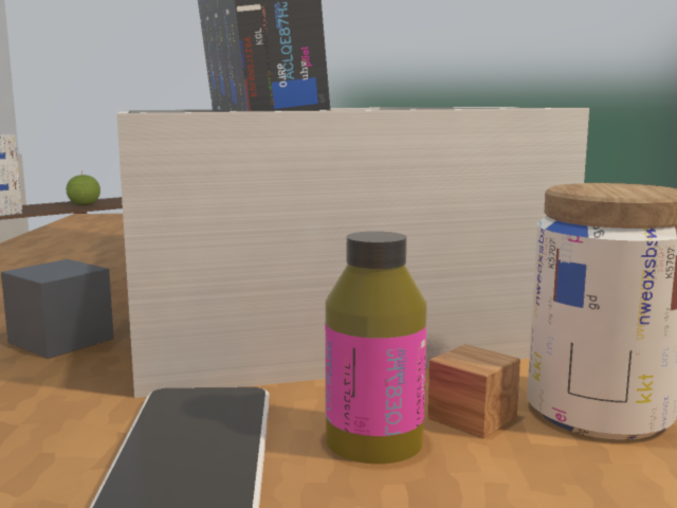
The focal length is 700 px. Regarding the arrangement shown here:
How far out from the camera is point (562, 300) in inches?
14.66

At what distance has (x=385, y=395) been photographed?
0.341 m

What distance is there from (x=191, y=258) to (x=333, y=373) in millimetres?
121

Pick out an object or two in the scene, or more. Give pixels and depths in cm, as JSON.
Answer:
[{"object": "jar", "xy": [610, 308], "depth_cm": 35.8}, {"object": "bottle", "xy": [374, 354], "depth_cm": 33.6}, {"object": "cube", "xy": [473, 389], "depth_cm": 37.5}, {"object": "block", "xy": [57, 307], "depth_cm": 48.8}]

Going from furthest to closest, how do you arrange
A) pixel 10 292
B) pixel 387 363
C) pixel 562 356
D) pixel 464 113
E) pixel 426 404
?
pixel 10 292
pixel 464 113
pixel 426 404
pixel 562 356
pixel 387 363

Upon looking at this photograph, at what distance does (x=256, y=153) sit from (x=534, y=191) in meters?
0.187

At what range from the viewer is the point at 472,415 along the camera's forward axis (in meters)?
0.378

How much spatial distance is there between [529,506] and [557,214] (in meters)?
0.148

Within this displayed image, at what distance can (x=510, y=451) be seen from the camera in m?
0.363

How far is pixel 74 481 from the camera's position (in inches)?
12.93

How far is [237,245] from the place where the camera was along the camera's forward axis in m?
0.422

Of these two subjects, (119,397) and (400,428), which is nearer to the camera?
(400,428)

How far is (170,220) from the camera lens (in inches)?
16.07

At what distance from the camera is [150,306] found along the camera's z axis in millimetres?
415

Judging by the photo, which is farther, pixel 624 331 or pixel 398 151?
pixel 398 151

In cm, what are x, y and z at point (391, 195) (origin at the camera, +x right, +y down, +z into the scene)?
(3.3, -3.7, 44.4)

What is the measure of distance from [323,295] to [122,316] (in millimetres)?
226

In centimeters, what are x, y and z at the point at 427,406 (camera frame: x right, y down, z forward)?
(5.2, 8.9, 41.5)
